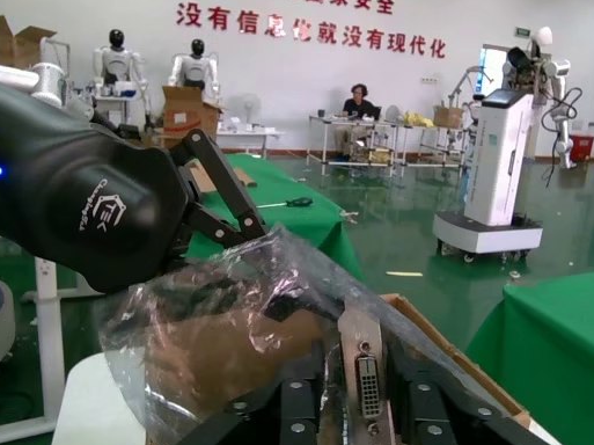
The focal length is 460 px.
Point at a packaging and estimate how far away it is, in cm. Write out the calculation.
Position in the image: (184, 110)
Edges: (164, 116), (219, 117)
Size in the image = √((219 − 164)² + (117 − 116)²) = 55 px
True size ≈ 41.0 cm
Depth = focal length × true size / size in the image = 460 × 41.0 / 55 = 342.9 cm
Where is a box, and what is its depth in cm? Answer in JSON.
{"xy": [20, 50], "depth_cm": 265.8}
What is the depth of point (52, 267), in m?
1.291
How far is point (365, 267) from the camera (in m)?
2.919
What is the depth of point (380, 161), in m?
5.908
